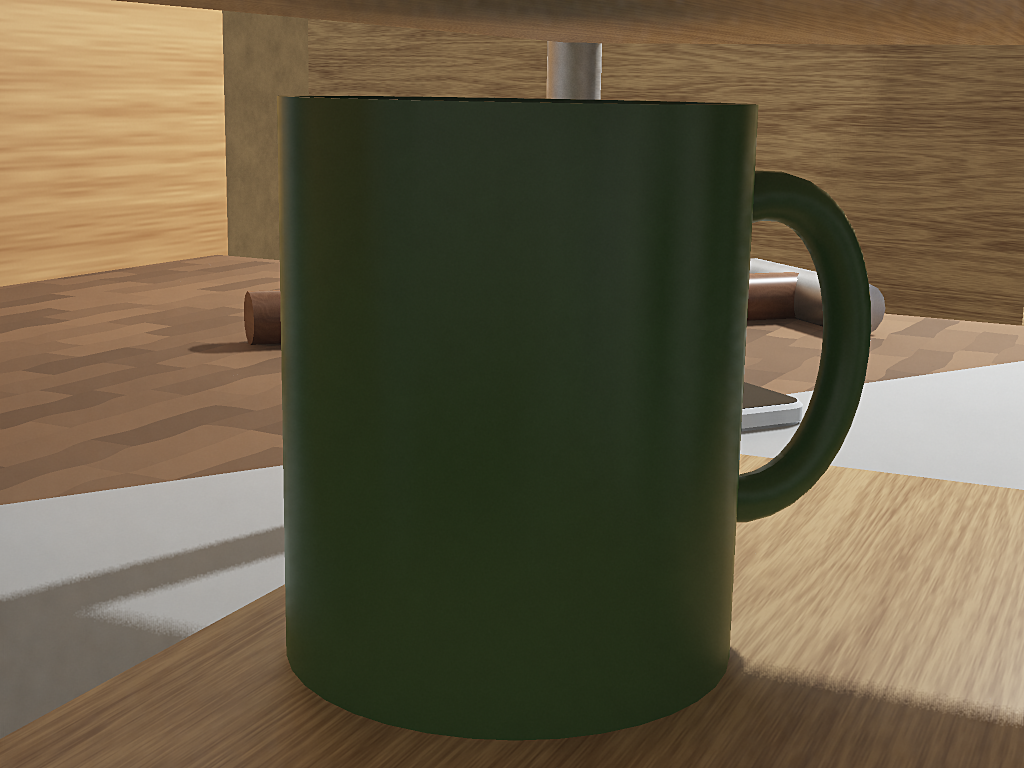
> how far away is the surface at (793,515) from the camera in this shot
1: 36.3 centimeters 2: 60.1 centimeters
1
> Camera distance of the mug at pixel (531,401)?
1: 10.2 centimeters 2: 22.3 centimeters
2
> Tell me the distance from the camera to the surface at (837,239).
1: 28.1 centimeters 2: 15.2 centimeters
1
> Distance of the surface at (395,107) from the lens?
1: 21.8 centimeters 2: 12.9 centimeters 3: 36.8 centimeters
1
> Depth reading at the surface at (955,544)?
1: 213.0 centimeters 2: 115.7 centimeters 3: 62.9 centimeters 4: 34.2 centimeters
4
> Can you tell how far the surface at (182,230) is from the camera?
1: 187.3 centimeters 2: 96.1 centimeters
2
